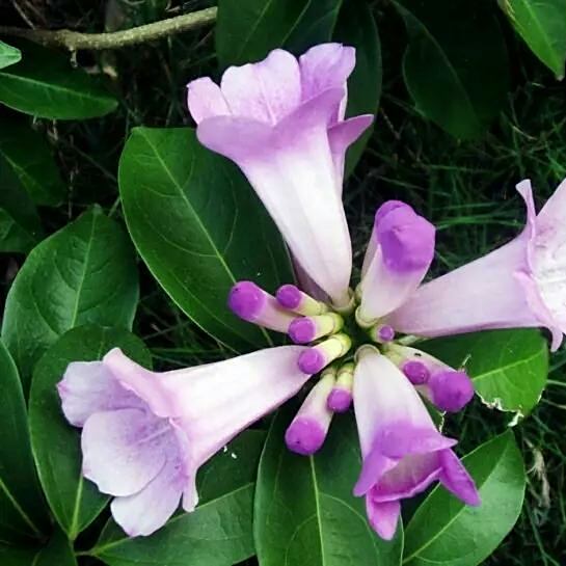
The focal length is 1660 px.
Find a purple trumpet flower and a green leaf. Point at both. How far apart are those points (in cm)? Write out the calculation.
Purple trumpet flower: pixel (166, 425), depth ~ 43.0 cm
Green leaf: pixel (198, 227), depth ~ 46.6 cm
Difference in the image plane ~ 5.2 cm
Depth difference = 46.6 - 43.0 = 3.6 cm
Distance = sqrt(difference in the image plane**2 + depth difference**2) = sqrt(5.2**2 + 3.6**2) = 6.3 cm
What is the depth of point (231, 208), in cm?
46.6
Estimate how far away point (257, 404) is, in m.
0.424
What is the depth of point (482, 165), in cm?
60.1
